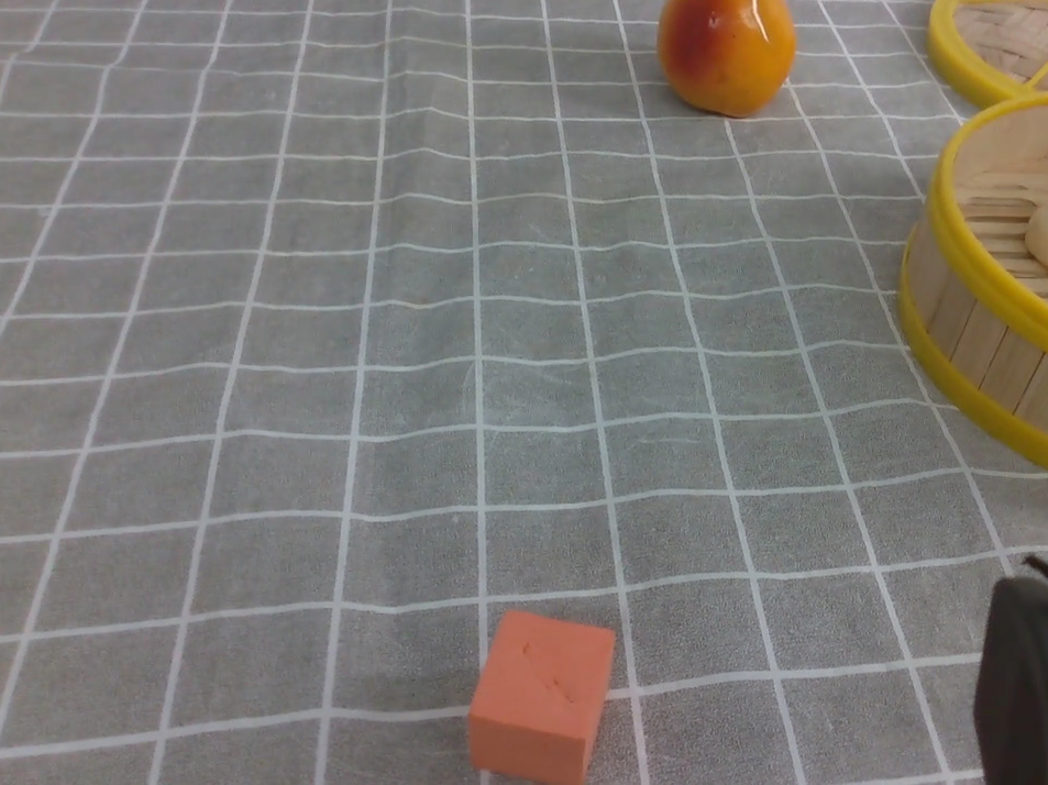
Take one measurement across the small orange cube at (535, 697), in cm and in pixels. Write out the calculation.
Actual span ≈ 3.7 cm
Endpoints: (477, 684), (601, 712)
Apparent span = √((601 − 477)² + (712 − 684)²) = 127 px
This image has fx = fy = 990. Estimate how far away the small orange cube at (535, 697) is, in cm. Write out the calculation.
Distance from the camera = focal length × actual span / apparent span = 990 × 3.7 / 127 = 28.8 cm
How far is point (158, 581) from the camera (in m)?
0.341
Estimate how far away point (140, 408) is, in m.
0.392
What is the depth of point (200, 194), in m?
0.488
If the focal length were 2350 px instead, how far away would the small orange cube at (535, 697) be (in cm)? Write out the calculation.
Distance from the camera = focal length × actual span / apparent span = 2350 × 3.7 / 127 = 68.5 cm
